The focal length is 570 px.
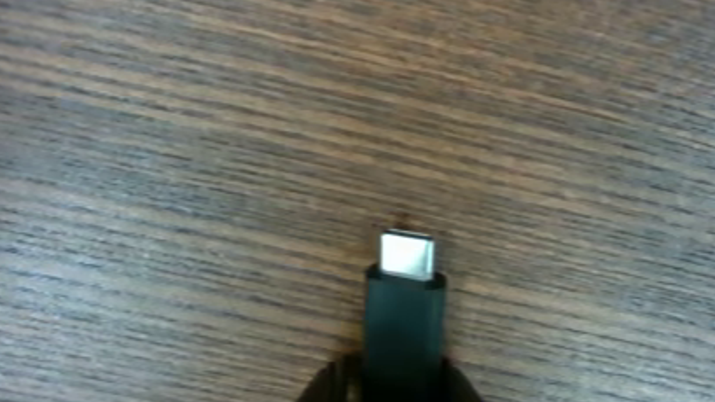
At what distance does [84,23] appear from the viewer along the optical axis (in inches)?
3.09

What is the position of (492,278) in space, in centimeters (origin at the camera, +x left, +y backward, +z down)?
(-2.1, -8.8, 1.2)

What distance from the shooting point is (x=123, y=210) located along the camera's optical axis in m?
0.088

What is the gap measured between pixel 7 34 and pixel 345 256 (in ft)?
0.185

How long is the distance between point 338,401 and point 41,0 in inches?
2.73

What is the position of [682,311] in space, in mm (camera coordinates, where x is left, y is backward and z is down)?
(-52, -88, 18)

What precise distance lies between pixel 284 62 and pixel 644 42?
0.163ft

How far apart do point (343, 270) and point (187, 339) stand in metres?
0.029

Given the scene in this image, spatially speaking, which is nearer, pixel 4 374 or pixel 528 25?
pixel 528 25

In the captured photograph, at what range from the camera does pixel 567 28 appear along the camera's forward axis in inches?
2.95

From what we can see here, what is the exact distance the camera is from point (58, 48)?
8.0 centimetres

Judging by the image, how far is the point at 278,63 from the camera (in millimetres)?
79

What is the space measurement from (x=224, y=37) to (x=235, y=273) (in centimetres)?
3.6

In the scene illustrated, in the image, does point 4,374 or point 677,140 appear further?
point 4,374

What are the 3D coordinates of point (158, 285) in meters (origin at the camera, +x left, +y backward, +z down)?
(0.031, -0.092, 0.013)

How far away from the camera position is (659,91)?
0.252ft

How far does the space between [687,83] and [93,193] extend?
8.8cm

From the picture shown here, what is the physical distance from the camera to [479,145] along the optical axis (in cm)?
8.1

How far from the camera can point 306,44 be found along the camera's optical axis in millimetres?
78

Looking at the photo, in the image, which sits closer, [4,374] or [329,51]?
[329,51]

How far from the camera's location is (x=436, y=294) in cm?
8.4
